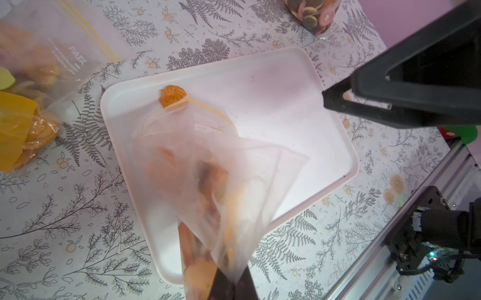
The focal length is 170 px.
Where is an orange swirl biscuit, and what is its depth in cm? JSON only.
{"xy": [174, 93], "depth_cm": 25.2}
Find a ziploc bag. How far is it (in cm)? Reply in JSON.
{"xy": [44, 65], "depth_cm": 15.9}
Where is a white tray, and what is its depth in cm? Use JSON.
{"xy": [266, 86], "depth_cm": 31.2}
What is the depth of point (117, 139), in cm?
22.0
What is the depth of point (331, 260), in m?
0.275
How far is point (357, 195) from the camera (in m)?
0.318
